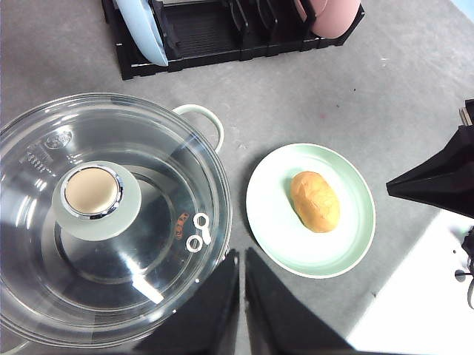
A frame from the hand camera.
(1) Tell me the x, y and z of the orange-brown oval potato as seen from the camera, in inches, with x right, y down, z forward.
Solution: (3.8, 1.2, 18.5)
